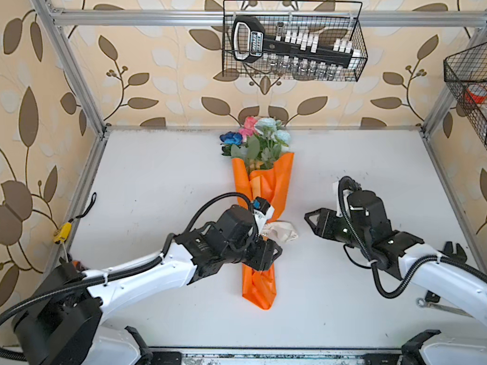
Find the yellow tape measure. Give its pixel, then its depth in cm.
(62, 235), 97.5 cm
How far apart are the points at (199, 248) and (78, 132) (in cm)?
77.7
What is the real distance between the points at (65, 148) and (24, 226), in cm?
28.9
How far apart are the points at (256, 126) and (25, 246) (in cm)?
74.0
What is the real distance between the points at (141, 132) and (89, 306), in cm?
87.1
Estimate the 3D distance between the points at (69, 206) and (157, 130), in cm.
37.9
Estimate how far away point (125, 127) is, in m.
1.246
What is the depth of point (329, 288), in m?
0.870
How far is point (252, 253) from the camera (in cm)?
71.0
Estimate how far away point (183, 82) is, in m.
1.122
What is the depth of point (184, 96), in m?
1.163
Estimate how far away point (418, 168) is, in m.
1.142
